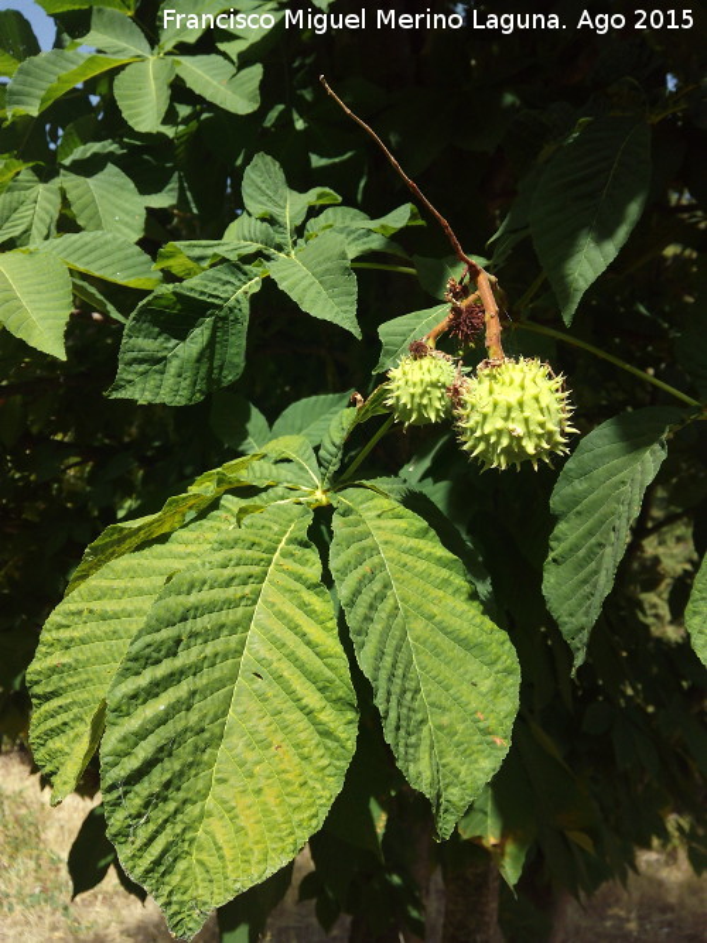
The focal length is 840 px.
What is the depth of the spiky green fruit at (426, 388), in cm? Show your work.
Edges: (432, 351), (432, 424)
Physical size: about 3.2 cm
Size in pixels = 424 - 351 = 73 px
Depth = focal length * physical size / size in pixels = 840 * 3.2 / 73 = 36.8 cm
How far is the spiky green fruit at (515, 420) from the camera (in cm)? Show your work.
Edges: (455, 414), (573, 414)
Physical size: about 4.9 cm
Size in pixels = 573 - 455 = 118 px
Depth = focal length * physical size / size in pixels = 840 * 4.9 / 118 = 34.9 cm
